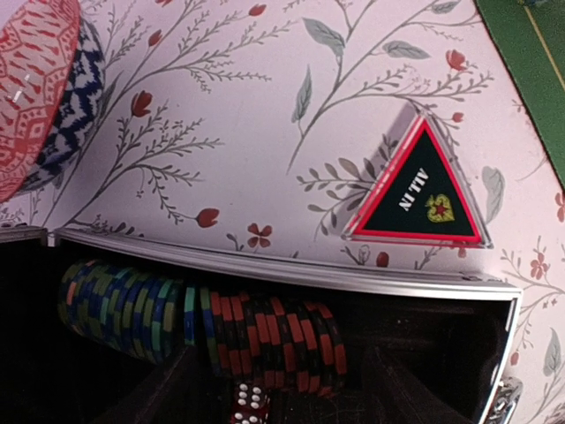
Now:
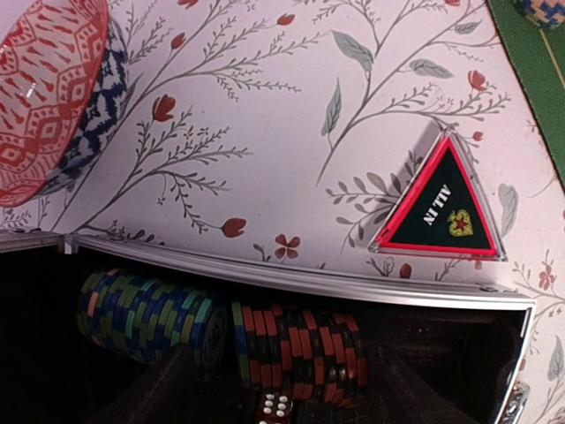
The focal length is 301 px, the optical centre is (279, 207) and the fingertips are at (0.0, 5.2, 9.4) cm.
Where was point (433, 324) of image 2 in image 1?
[413, 315]
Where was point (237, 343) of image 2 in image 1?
[206, 328]
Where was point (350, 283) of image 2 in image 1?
[325, 272]
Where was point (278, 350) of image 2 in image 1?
[245, 335]
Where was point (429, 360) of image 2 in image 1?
[410, 353]
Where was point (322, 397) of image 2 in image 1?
[296, 386]
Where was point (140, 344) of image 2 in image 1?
[114, 330]
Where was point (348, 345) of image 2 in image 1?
[322, 332]
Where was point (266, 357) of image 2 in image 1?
[233, 342]
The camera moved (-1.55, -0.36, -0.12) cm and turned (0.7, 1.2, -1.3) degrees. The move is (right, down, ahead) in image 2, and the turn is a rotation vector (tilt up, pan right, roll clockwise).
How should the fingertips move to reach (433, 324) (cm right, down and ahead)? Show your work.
Match in image 1: (413, 315)
Lens distortion: too large to triangulate
Depth ≈ 11.5 cm
Right of the camera ≈ 6.8 cm
Down from the camera ≈ 5.2 cm
From the fingertips = (right, down, depth) − fingertips = (6.8, 5.2, 11.5) − (0.0, 5.2, 9.4) = (6.8, 0.0, 2.1) cm
Between the fingers? no
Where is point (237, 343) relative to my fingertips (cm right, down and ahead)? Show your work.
Match in image 1: (206, 328)
Lens distortion: too large to triangulate
Depth ≈ 9.4 cm
Right of the camera ≈ -1.4 cm
Down from the camera ≈ 4.6 cm
From the fingertips = (right, down, depth) − fingertips = (-1.4, 4.6, 9.4) − (0.0, 5.2, 9.4) = (-1.4, -0.6, 0.0) cm
Between the fingers? yes
